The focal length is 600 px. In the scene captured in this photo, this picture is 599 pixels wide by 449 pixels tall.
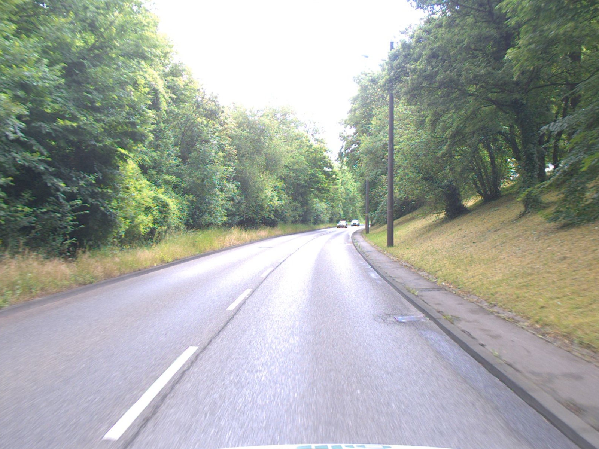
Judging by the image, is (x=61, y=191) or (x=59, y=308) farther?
(x=61, y=191)

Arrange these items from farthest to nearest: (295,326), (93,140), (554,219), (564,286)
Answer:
(554,219) > (93,140) > (564,286) > (295,326)

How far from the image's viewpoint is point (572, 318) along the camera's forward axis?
7.84 metres

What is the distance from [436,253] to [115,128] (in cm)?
1059

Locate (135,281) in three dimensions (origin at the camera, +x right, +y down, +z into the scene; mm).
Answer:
(-4013, 1335, 14897)

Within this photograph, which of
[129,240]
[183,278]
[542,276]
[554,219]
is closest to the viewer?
[542,276]

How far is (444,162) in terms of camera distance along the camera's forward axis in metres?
32.8

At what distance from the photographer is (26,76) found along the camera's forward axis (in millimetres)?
10716

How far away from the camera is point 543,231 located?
15159 mm

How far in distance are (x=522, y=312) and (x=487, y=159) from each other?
26010 mm

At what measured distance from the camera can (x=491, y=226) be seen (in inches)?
837

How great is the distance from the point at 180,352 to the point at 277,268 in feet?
41.4

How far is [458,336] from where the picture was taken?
788 centimetres

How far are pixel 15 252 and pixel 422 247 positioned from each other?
48.9ft

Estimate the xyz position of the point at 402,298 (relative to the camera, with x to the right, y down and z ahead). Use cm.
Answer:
(205, 142, 1204)

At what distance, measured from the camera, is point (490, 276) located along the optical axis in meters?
12.6

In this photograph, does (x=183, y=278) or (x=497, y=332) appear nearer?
(x=497, y=332)

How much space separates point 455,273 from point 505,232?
4.38 m

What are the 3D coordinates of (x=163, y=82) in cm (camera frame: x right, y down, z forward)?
(-635, -628, 2824)

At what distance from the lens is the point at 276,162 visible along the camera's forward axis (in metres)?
46.2

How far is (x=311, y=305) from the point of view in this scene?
11.0m

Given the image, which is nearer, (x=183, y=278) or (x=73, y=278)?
(x=73, y=278)

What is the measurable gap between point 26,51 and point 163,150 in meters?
17.6
